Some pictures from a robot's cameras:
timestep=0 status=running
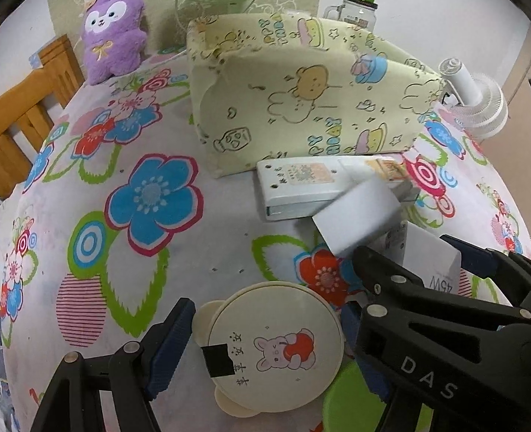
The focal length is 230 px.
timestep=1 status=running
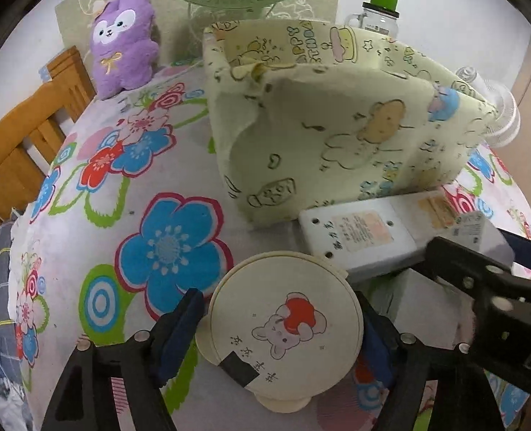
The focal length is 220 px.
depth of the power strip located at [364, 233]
113mm
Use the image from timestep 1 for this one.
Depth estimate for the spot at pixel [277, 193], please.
104mm
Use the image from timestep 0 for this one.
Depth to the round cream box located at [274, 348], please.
99mm
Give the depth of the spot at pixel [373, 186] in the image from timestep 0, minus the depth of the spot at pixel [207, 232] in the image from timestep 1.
-31mm
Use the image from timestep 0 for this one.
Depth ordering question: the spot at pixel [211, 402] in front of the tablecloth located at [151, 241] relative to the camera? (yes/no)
yes
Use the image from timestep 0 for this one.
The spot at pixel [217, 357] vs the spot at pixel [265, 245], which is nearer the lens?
the spot at pixel [217, 357]
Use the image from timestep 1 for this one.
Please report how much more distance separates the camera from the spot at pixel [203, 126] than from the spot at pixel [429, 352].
149mm
